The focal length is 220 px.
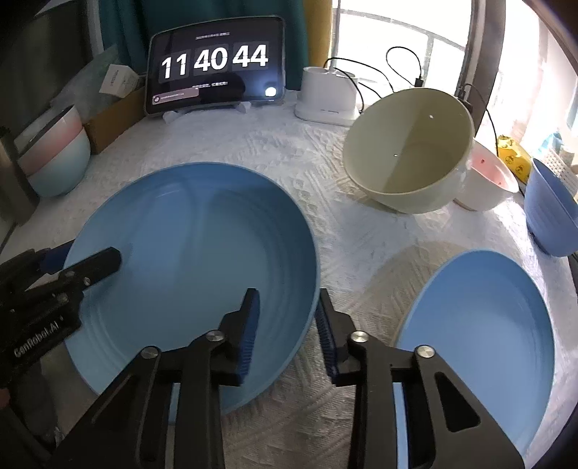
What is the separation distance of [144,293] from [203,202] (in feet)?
0.285

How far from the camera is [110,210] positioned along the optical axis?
0.146 meters

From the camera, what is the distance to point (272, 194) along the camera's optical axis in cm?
16.1

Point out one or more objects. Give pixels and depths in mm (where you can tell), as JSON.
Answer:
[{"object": "cream bowl", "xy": [412, 152], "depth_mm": 188}, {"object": "blue bowl", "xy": [549, 216]}, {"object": "pink-and-white bowl", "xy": [487, 184]}, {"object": "large blue plate", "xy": [191, 245], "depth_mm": 155}]

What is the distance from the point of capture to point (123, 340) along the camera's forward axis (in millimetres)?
106

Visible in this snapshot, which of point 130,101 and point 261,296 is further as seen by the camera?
point 130,101

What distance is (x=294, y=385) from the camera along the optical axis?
0.104m

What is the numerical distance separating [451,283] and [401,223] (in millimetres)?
76

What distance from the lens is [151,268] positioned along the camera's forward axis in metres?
0.143

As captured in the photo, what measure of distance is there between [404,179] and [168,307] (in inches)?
9.00

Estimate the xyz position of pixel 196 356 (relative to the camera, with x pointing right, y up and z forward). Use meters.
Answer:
(-0.030, -0.041, 0.063)

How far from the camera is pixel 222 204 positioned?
173 millimetres

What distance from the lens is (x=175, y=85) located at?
280 mm

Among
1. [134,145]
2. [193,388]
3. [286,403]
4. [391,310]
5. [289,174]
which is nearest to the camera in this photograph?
[193,388]

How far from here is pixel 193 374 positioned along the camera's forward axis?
0.055 m

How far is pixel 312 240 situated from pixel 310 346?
0.207ft

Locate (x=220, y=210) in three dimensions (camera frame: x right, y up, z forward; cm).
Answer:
(-5.1, 2.0, 17.1)

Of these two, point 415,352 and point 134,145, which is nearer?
point 415,352
